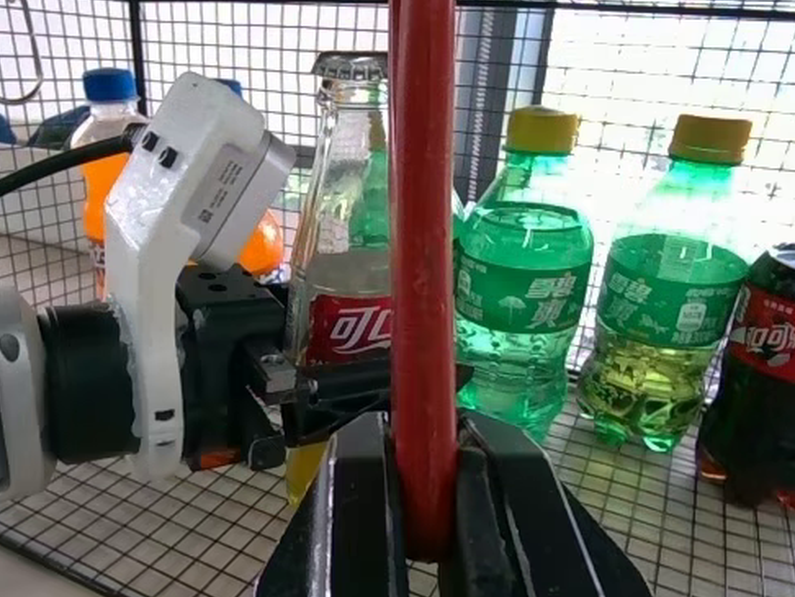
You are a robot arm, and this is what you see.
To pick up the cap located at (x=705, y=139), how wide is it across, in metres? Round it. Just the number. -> 0.02
